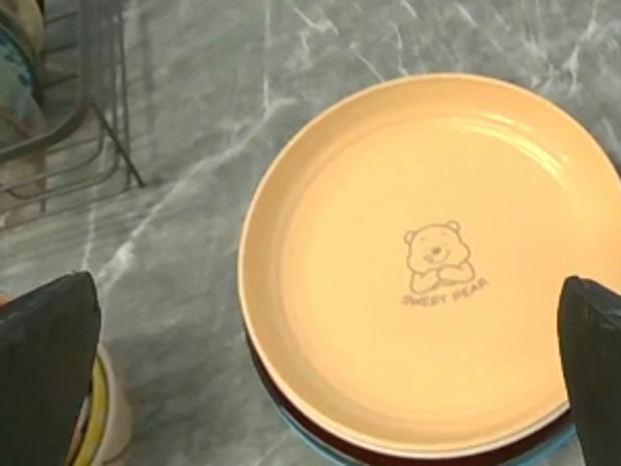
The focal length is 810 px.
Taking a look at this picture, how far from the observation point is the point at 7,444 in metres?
0.117

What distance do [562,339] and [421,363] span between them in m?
0.266

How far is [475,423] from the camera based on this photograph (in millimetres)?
380

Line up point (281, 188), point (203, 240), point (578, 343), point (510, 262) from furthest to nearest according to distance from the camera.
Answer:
1. point (203, 240)
2. point (281, 188)
3. point (510, 262)
4. point (578, 343)

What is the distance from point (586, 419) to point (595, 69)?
1.311 feet

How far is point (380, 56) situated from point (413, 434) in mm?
261

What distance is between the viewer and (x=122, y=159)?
0.560m

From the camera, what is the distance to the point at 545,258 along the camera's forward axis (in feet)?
1.346

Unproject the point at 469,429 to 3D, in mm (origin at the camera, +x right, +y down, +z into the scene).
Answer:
(74, 91, 377)

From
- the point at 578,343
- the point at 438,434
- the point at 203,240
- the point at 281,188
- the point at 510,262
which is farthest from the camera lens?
the point at 203,240

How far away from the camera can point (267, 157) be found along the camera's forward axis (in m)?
0.528

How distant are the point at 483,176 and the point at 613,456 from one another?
32.9 cm

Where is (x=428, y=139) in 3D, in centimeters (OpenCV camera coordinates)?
(6.6, -5.3, 45.3)

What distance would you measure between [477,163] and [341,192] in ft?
0.258

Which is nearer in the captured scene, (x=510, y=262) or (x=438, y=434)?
(x=438, y=434)

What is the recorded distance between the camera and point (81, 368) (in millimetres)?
146

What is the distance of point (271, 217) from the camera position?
17.72 inches

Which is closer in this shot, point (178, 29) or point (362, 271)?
point (362, 271)

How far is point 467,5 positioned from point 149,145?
0.235 meters

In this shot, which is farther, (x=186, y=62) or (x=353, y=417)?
(x=186, y=62)

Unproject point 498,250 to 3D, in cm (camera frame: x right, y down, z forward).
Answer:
(9.9, 0.9, 42.2)

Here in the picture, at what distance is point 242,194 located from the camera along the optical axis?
52.1 centimetres

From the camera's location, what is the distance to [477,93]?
439mm
